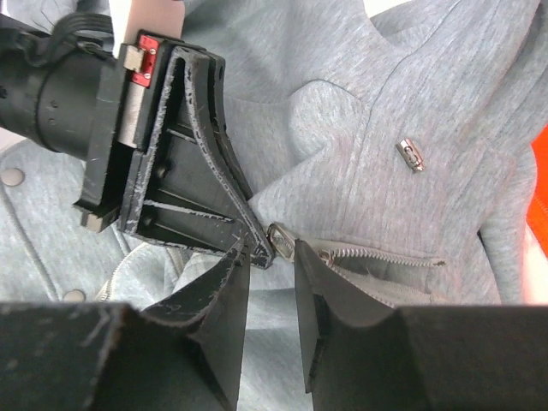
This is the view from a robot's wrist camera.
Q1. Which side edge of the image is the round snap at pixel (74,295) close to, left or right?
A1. left

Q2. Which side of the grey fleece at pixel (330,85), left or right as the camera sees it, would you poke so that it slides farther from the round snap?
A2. left

